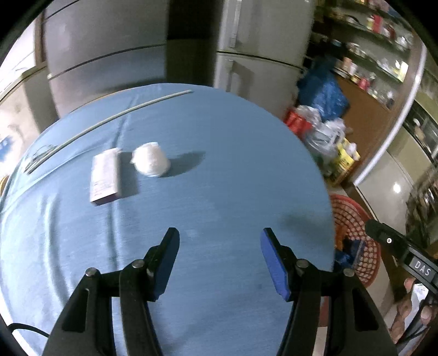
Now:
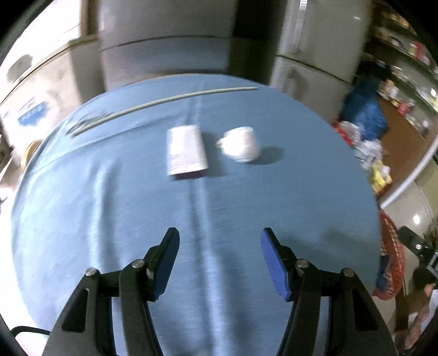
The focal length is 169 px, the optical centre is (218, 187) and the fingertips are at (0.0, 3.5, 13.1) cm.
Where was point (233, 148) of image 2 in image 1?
[142, 165]
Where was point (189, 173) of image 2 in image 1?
[105, 198]
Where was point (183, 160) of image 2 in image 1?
[102, 186]
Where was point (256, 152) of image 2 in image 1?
[164, 165]
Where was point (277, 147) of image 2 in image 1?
[197, 152]
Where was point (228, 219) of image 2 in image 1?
[139, 235]
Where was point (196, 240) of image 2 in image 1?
[113, 258]
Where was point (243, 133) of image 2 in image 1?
[146, 149]
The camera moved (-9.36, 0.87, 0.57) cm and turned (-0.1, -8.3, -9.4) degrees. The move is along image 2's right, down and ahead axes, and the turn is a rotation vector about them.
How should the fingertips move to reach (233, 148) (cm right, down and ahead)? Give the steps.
In image 1: (142, 165)
Lens distortion: too large to triangulate
Depth by eye ≈ 23.7 cm
Right of the camera ≈ 2.2 cm
Down from the camera ≈ -5.7 cm
From the fingertips = (right, down, depth) - fingertips = (2.2, -5.7, 23.7) - (0.0, 3.5, 13.1) = (2.2, -9.2, 10.6) cm
Would closing now pinch that exact spot? no
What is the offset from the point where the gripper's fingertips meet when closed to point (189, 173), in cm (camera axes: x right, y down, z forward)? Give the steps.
In image 1: (105, 198)
Lens distortion: too large to triangulate
Depth by eye ≈ 22.3 cm
Right of the camera ≈ -4.0 cm
Down from the camera ≈ -1.9 cm
From the fingertips = (right, down, depth) - fingertips = (-4.0, -1.9, 22.3) - (0.0, 3.5, 13.1) = (-4.0, -5.4, 9.2) cm
Would closing now pinch that exact spot? no
